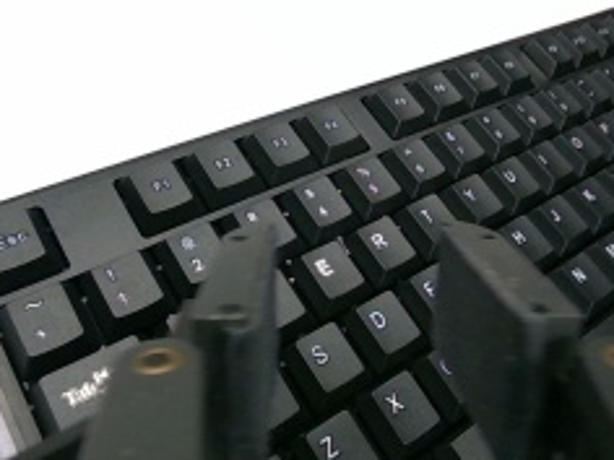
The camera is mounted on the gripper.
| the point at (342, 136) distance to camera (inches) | 7 |
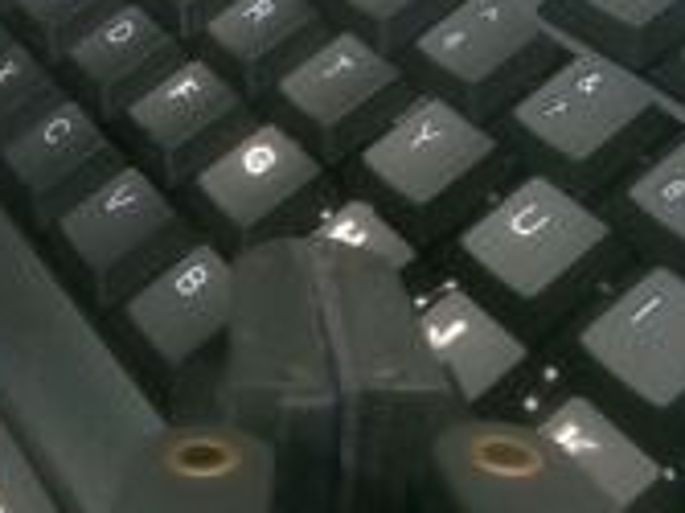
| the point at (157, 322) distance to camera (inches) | 5 |
